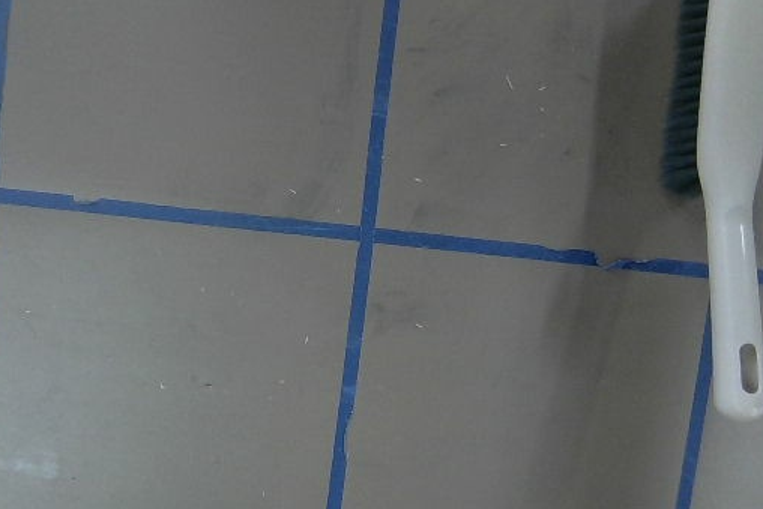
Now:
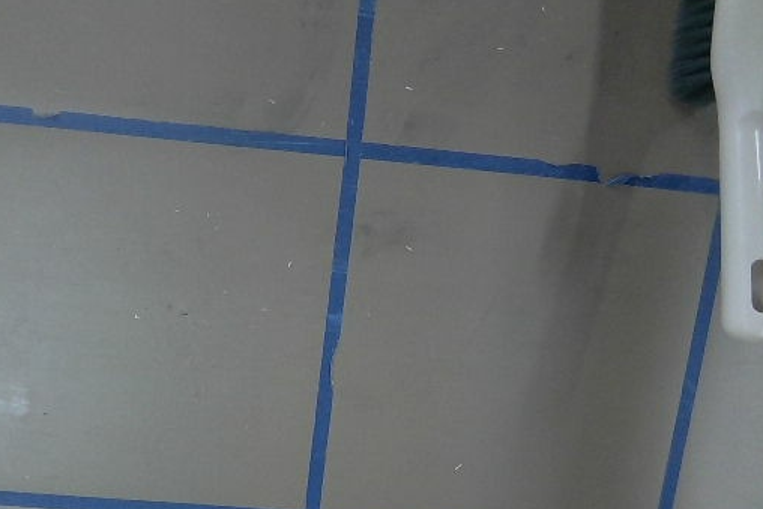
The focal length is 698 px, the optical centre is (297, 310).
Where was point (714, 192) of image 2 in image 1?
[705, 278]
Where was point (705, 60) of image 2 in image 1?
[692, 158]
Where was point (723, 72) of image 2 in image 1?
[708, 171]
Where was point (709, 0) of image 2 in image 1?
[694, 104]
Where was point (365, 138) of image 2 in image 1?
[378, 225]
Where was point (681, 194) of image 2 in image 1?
[675, 278]
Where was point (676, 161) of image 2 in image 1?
[669, 247]
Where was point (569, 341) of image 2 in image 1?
[572, 415]
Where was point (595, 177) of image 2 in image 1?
[594, 262]
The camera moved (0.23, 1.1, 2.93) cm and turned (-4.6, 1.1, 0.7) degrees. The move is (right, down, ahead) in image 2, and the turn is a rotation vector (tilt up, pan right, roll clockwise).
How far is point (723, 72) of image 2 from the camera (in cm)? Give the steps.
Match in image 1: (708, 171)
Lens distortion: small
Corrected for the turn = (708, 171) rotated by (4.6, -1.1, -0.7) degrees = (696, 109)
Disparity in y = 109 - 72 = 37 px
Pixels from centre = 109 - 310 = -201 px
Depth = (focal length * move down - pixels from centre * move ahead) / disparity = (698 * 1.1 - (-201) * 2.93) / 37 = (767.8 - (-588.93)) / 37 = 1356.73 / 37 = 36.7 cm
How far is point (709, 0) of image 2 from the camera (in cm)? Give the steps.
Match in image 1: (694, 104)
Lens distortion: small
Corrected for the turn = (694, 104) rotated by (4.6, -1.1, -0.7) degrees = (684, 39)
Disparity in y = 39 - 0 = 39 px
Pixels from centre = 39 - 310 = -271 px
Depth = (focal length * move down - pixels from centre * move ahead) / disparity = (698 * 1.1 - (-271) * 2.93) / 39 = (767.8 - (-794.03)) / 39 = 1561.83 / 39 = 40.0 cm
